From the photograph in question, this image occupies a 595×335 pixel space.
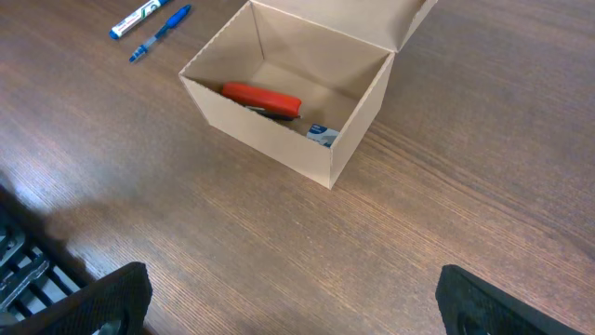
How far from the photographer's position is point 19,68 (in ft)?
1.65

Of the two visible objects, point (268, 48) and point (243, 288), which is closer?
point (243, 288)

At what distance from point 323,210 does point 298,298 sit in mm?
98

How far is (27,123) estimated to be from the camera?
1.483 ft

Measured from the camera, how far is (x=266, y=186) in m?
0.37

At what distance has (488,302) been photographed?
0.07 m

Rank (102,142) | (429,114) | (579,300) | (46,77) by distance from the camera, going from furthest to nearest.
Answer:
1. (46,77)
2. (102,142)
3. (429,114)
4. (579,300)

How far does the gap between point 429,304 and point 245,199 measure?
0.23 metres

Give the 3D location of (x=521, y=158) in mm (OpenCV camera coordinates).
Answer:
(269, -9, 355)

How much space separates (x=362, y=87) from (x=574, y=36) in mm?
319

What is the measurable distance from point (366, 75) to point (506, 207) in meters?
0.22

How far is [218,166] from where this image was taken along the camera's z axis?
15.35 inches

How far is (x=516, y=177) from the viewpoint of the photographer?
1.134 feet

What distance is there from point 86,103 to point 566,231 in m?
0.64

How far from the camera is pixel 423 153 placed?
14.55 inches

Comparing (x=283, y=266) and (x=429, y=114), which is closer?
(x=283, y=266)

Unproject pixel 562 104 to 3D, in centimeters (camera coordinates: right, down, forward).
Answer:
(34.0, -7.8, 37.9)

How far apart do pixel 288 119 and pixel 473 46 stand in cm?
28.9

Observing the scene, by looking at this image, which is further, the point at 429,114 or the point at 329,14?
the point at 429,114

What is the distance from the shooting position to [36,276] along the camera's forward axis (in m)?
0.33

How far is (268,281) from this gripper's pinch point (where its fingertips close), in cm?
24.9

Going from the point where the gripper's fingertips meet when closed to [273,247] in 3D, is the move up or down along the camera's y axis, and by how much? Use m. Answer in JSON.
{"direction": "down", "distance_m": 0.057}

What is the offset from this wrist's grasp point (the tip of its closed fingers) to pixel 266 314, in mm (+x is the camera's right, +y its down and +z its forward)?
(-29, 119, 217)

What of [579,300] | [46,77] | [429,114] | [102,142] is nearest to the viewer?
[579,300]

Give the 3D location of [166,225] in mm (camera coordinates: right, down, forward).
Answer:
(-155, 71, 363)

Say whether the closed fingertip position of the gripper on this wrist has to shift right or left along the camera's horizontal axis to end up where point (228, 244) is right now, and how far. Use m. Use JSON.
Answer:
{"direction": "left", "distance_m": 0.076}

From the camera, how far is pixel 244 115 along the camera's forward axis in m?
0.32
